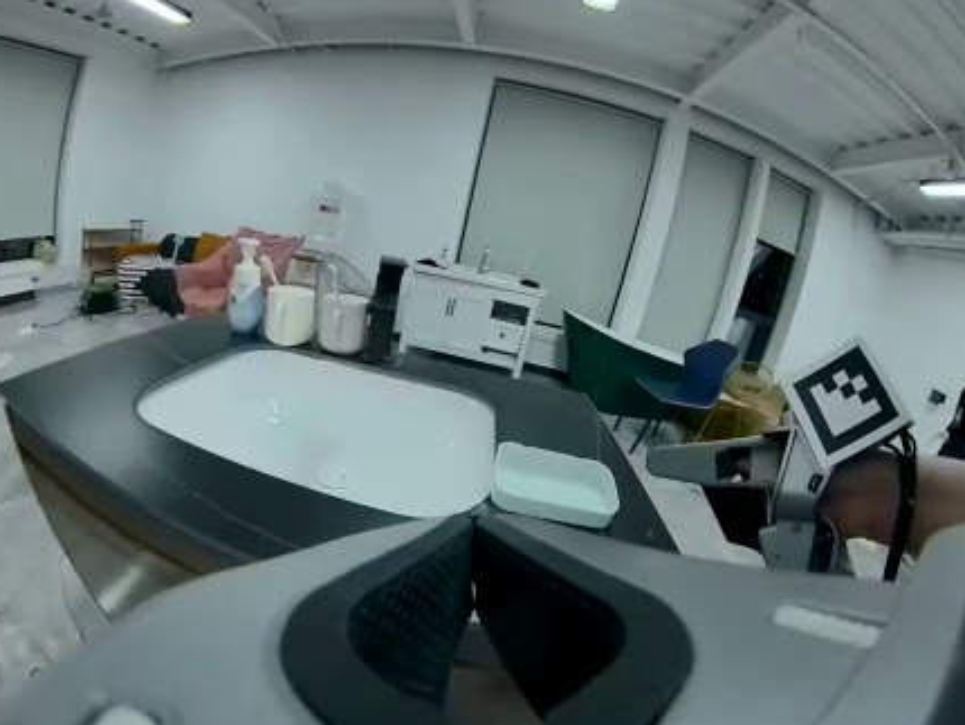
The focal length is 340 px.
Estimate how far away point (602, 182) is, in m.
2.84
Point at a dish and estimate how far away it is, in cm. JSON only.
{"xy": [555, 485], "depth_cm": 33.7}
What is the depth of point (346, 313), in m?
0.54
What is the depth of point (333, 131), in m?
2.75
